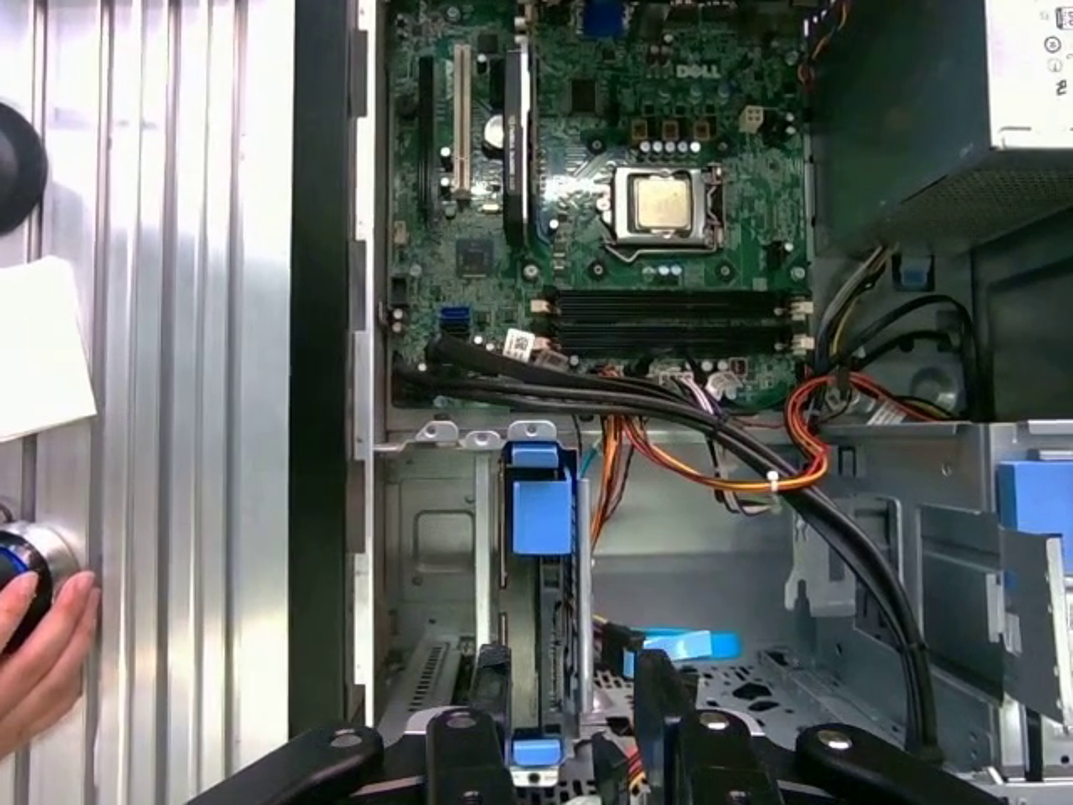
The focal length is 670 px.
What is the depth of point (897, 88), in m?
0.311
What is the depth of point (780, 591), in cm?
39.8
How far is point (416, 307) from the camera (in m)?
0.379
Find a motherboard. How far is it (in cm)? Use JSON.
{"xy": [597, 155], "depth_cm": 38.8}
